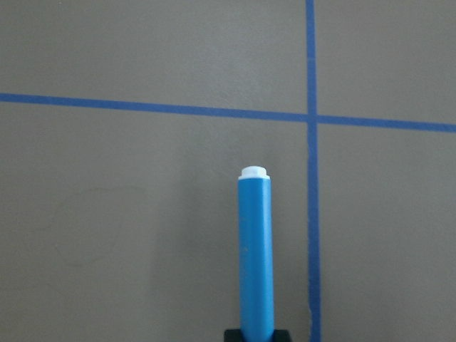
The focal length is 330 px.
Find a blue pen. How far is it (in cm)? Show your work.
Location: (254, 183)
Opposite edges: (239, 254), (271, 253)
Size in pixels = sqrt((271 - 239)^2 + (254 - 253)^2) = 32 px
Physical size ≈ 1.5 cm
Depth = focal length * physical size / size in pixels = 330 * 1.5 / 32 = 15.5 cm
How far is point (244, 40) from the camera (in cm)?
37.8
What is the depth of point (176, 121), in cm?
33.4
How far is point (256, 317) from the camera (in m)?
0.144
